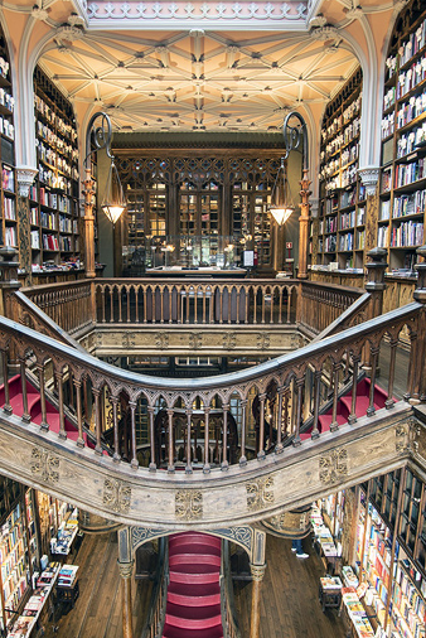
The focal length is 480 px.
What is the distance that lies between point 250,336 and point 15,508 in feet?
13.4

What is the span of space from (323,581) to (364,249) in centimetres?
467

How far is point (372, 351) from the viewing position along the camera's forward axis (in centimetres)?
315

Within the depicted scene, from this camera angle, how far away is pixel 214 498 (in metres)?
3.36

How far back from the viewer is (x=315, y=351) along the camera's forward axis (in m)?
3.12

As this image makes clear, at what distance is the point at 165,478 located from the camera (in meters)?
3.35

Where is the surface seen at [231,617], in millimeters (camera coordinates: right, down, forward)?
(188, 3044, 4665)

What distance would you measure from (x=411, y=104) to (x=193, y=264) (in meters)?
7.97

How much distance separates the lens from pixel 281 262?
13.3m

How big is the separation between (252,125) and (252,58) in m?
4.28

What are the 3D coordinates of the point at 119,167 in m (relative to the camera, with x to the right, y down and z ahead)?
(-2.58, -4.12, 13.33)

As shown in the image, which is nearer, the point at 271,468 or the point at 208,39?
the point at 271,468

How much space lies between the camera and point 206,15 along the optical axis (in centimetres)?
760

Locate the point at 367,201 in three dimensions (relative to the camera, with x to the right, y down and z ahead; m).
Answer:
(2.28, -1.72, 7.34)

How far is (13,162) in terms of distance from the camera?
691cm

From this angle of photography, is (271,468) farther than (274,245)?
No

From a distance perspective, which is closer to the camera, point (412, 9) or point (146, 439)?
point (412, 9)

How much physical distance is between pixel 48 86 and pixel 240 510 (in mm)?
8777

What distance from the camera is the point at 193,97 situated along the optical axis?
10.7 metres

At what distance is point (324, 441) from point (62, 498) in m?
1.83

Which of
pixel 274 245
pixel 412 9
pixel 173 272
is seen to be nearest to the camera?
pixel 412 9

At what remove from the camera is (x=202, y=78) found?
31.2ft

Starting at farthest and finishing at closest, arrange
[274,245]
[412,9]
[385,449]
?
1. [274,245]
2. [412,9]
3. [385,449]
